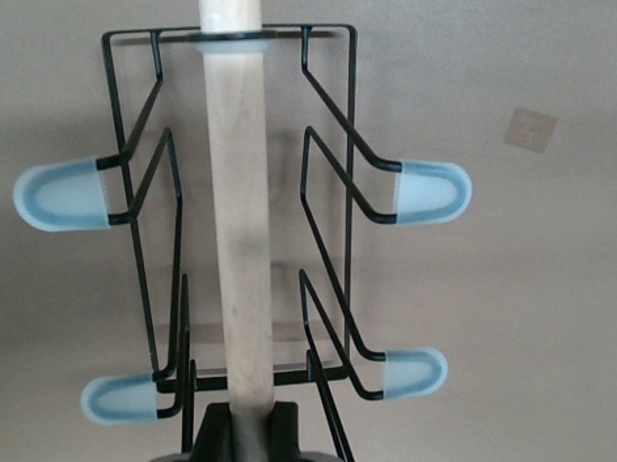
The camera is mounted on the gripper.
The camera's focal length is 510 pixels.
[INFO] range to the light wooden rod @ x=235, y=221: 12.3 cm
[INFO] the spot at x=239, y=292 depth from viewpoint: 13.0 cm
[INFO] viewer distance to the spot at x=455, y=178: 15.2 cm
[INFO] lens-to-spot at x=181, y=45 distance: 28.8 cm
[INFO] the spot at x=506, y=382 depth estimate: 39.7 cm
